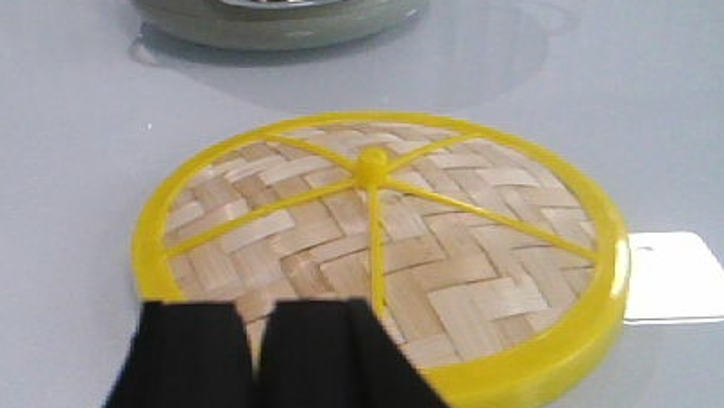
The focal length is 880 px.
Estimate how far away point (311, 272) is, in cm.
35.6
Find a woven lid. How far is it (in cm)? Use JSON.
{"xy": [488, 255], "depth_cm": 36.1}
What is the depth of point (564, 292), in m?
0.349
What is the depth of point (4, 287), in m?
0.412
